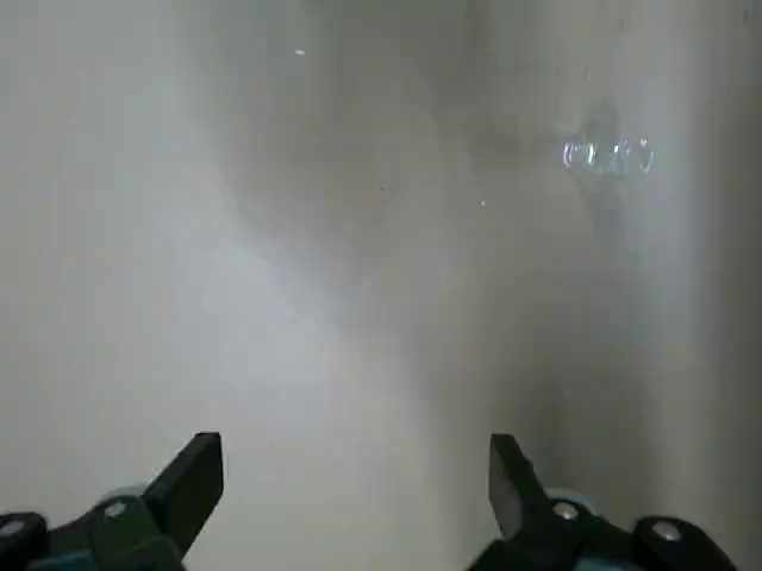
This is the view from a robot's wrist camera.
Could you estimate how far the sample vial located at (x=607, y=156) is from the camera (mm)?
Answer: Roughly 375 mm.
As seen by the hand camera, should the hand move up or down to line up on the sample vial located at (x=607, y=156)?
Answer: Up.
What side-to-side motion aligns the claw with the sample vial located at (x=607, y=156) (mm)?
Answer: Right 188 mm.
